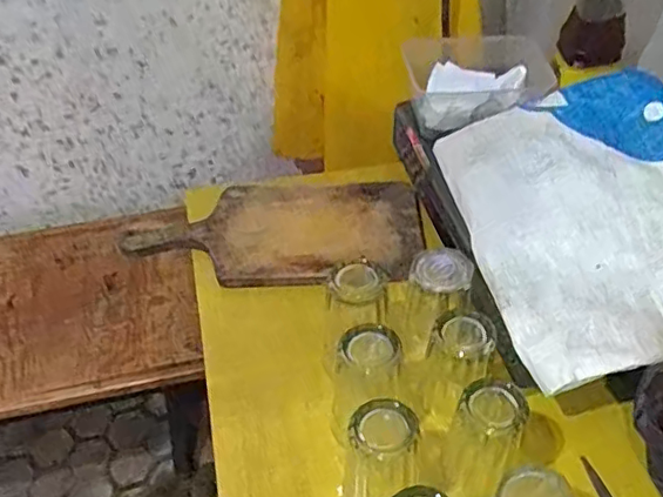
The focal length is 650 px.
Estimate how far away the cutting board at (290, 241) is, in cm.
82.0
